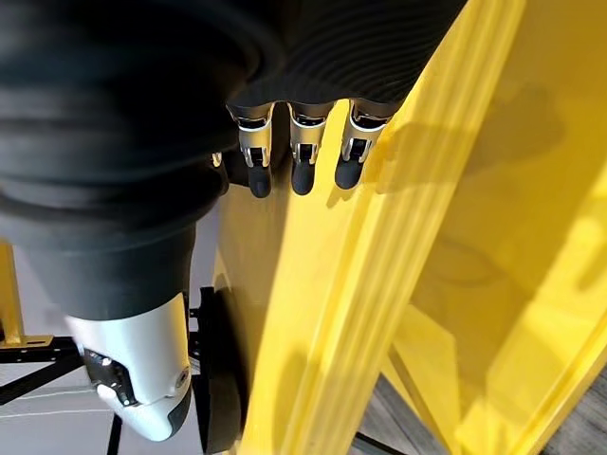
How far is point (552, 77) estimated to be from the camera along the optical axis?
367 mm

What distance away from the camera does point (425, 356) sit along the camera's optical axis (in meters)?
0.529

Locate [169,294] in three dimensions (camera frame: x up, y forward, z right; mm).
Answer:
(-13, 74, -30)

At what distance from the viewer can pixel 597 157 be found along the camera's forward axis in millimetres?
328

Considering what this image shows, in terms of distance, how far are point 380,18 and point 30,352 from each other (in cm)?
74.9

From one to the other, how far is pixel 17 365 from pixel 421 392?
29.90 inches

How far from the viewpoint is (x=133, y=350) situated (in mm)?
78

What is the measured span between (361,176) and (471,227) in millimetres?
390

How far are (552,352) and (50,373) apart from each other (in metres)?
0.777

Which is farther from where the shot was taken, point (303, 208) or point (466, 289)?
point (466, 289)

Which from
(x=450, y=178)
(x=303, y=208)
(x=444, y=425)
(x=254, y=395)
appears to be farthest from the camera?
(x=444, y=425)

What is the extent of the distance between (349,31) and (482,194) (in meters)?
0.472

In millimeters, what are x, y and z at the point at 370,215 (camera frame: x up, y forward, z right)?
(14, 154, 42)

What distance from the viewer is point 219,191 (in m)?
0.068

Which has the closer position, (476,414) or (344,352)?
(344,352)

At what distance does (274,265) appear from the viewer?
26.7 cm

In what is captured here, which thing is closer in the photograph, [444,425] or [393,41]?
[393,41]

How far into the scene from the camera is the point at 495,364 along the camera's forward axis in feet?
1.387

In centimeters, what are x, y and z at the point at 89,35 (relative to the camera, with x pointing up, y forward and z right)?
(2.6, 3.7, -2.5)

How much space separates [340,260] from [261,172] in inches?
2.58

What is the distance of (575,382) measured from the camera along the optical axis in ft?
1.119

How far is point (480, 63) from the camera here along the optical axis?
0.436 ft

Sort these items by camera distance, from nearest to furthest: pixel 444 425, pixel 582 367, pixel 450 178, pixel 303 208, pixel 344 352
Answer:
1. pixel 450 178
2. pixel 344 352
3. pixel 303 208
4. pixel 582 367
5. pixel 444 425
